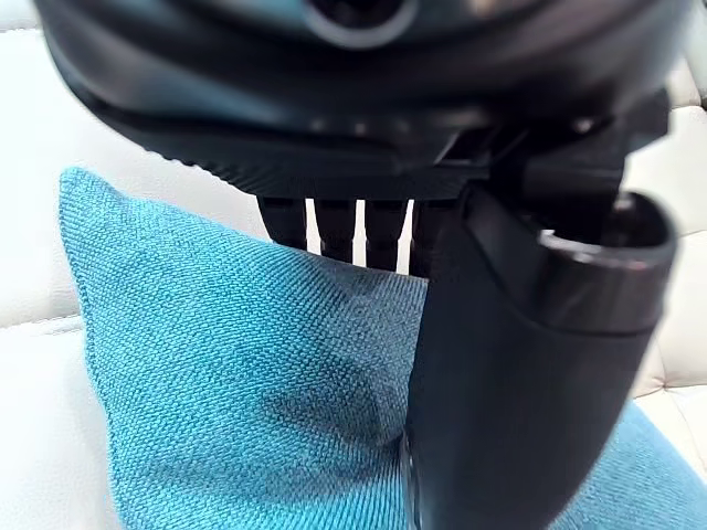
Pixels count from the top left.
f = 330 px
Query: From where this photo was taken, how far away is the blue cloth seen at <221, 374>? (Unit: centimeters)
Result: About 9.6 centimeters from the camera.
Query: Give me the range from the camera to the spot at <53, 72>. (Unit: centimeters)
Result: It's 21.1 centimeters away.
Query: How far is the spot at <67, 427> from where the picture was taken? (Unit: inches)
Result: It's roughly 6.8 inches from the lens.
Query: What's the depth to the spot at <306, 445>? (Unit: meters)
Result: 0.093 meters or so.
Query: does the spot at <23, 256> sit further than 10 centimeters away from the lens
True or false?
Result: True.
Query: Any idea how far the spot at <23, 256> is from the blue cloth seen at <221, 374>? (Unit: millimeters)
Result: Just about 183 millimeters.
